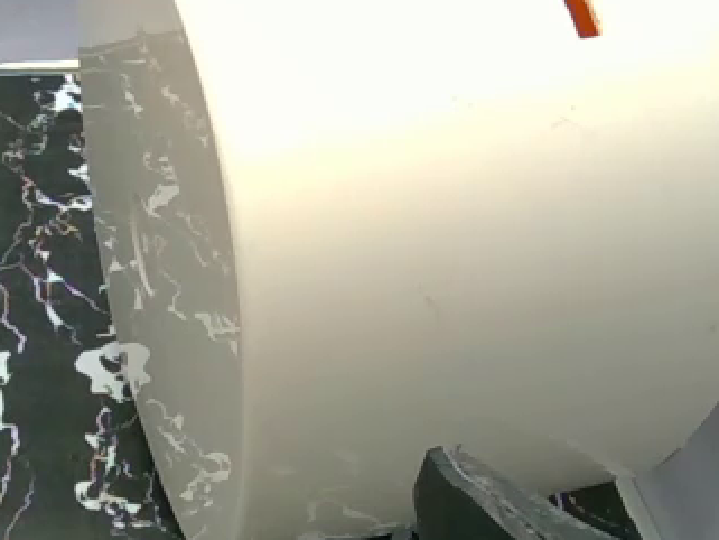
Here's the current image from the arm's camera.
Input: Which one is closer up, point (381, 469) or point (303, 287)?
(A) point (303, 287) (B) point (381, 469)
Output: (A)
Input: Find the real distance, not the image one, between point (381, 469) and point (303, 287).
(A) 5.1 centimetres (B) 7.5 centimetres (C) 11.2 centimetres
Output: (B)
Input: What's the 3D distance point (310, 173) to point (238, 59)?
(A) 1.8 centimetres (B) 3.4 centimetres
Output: (B)
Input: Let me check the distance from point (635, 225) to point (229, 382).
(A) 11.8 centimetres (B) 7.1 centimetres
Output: (A)
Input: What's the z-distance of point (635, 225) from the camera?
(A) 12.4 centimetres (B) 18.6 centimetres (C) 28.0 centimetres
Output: (C)
